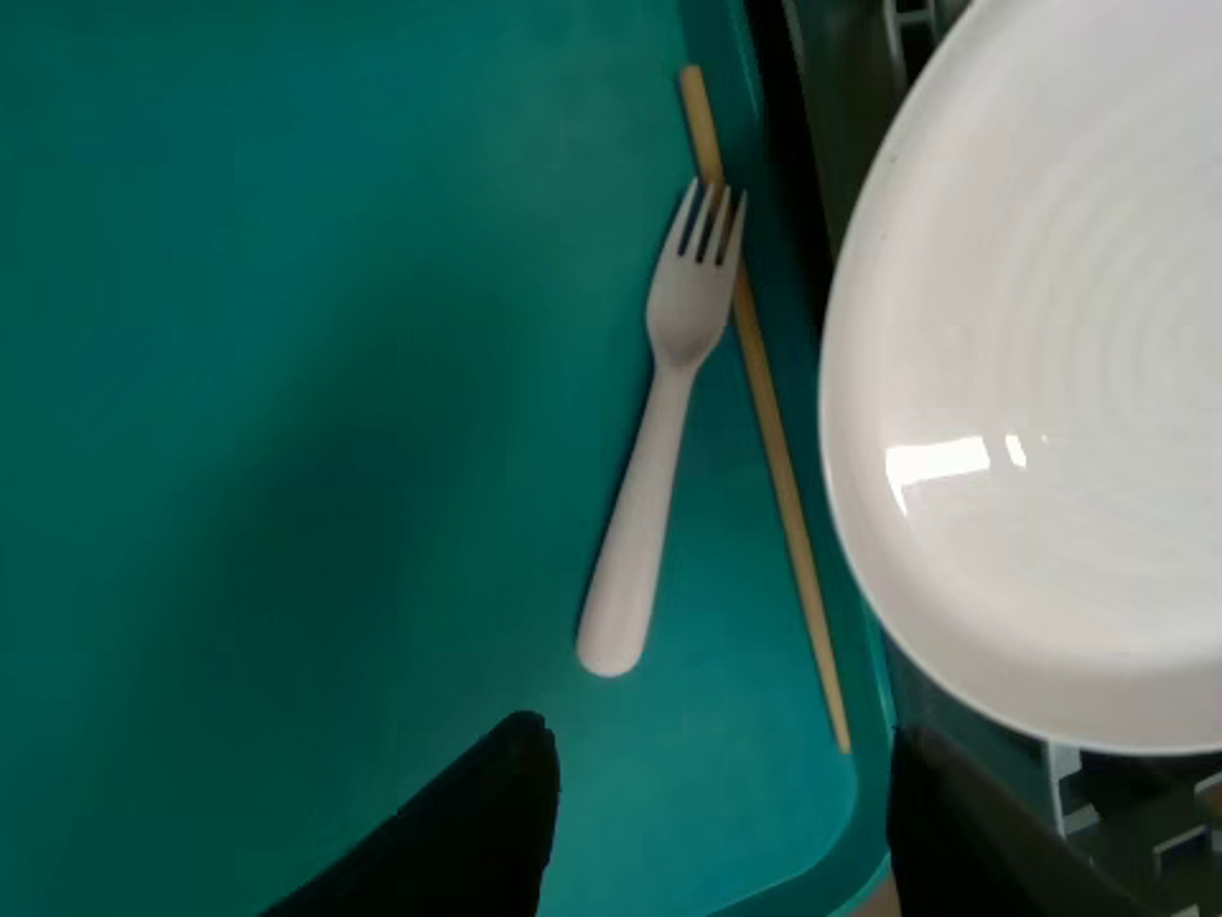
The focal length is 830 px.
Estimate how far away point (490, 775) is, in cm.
7.5
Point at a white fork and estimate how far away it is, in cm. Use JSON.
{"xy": [691, 284], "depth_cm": 25.6}
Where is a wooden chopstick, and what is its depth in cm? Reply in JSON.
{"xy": [703, 131], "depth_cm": 25.0}
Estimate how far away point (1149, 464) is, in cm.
20.6
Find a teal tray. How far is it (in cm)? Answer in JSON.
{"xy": [291, 215], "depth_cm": 23.0}
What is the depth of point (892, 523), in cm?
19.0
